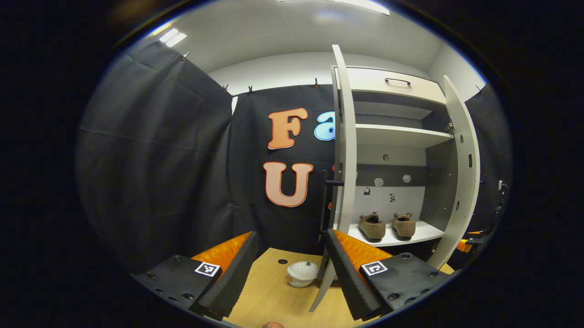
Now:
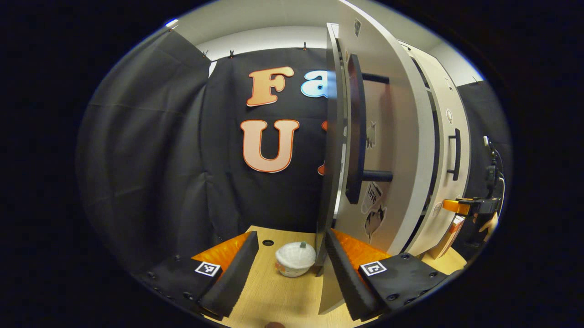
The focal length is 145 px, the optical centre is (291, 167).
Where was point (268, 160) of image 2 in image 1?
[287, 197]
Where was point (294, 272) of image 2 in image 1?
[300, 283]
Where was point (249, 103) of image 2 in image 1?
[270, 146]
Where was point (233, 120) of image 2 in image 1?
[256, 159]
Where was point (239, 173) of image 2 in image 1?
[262, 205]
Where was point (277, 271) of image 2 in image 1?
[286, 282]
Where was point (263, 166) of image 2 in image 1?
[283, 202]
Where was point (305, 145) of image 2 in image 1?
[317, 185]
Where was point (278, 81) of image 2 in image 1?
[294, 124]
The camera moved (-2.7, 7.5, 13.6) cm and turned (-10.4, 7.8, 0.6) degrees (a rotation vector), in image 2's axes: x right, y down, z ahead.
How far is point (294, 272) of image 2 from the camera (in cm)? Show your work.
In image 1: (300, 283)
Lens distortion: too large to triangulate
Depth by eye ~ 31.7 cm
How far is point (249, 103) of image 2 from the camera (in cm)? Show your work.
In image 1: (270, 146)
Lens distortion: too large to triangulate
Depth by eye ~ 64.6 cm
